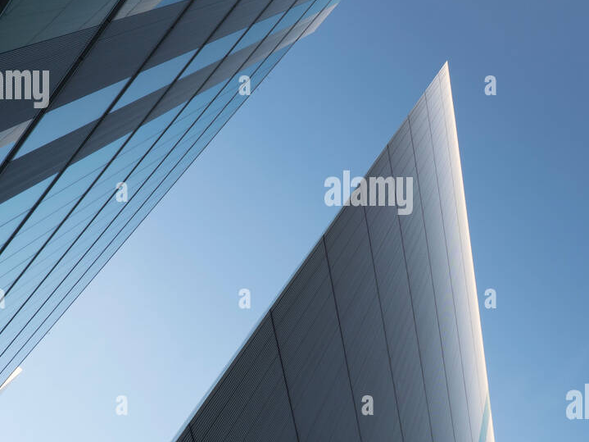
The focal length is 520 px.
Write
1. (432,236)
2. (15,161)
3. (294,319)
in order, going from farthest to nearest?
(432,236) > (15,161) > (294,319)

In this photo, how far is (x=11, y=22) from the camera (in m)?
7.72

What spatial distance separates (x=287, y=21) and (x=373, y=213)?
12.3 m

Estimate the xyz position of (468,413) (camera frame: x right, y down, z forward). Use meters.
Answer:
(8.00, 8.81, 22.85)

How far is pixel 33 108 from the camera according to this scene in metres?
10.2

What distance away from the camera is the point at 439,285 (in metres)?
18.6

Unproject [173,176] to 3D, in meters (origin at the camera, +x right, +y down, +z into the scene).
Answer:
(-5.50, -2.05, 25.90)

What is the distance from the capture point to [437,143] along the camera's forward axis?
18.4 m

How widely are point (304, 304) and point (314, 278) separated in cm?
57

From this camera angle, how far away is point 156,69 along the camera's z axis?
524 inches

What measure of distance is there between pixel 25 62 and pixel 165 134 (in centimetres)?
1061

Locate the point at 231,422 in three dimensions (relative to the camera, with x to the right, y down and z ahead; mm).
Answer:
(-734, 2504, 6617)

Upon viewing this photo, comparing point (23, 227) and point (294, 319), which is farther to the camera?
point (23, 227)

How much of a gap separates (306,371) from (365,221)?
3.77 metres

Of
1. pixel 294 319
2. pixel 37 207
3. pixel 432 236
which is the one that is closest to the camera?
pixel 294 319

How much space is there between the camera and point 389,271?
1298cm

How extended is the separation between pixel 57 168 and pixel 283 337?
8564 mm

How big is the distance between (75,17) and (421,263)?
1136 cm

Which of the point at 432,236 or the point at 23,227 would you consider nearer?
the point at 23,227

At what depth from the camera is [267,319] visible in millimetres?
7386

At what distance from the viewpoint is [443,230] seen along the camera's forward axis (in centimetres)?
1966

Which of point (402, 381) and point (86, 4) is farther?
point (402, 381)

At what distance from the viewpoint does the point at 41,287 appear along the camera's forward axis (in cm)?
2131
